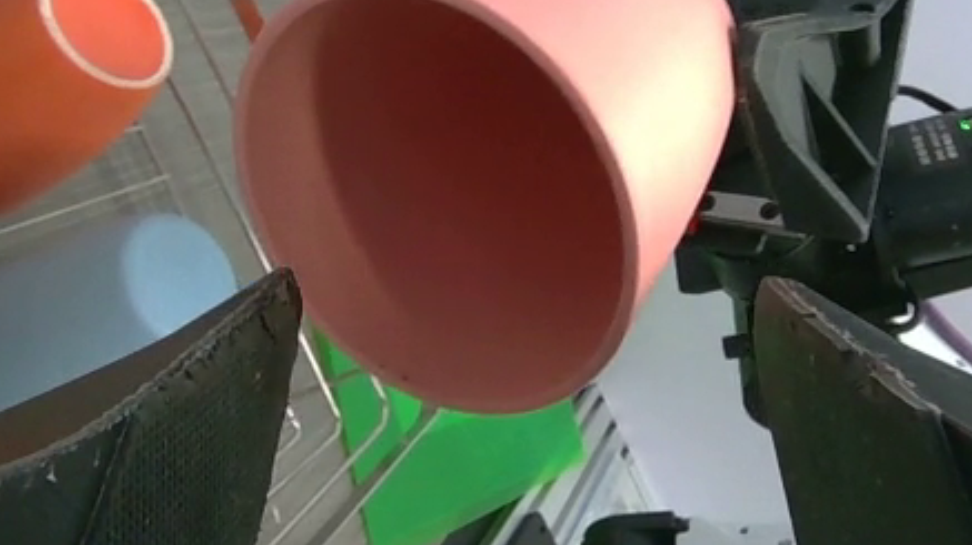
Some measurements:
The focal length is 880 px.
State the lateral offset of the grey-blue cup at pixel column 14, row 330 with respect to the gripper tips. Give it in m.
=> 0.183 m left or so.
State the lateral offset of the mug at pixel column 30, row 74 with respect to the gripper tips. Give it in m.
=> 0.186 m left or so.
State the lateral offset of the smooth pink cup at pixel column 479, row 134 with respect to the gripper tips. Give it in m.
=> 0.013 m left or so.
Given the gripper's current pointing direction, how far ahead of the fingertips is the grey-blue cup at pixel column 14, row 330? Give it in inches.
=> About 2.8 in.
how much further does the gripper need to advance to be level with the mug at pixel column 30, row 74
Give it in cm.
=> Approx. 15.1 cm.
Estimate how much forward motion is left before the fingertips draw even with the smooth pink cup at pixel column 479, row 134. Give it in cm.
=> About 5.0 cm along the axis.
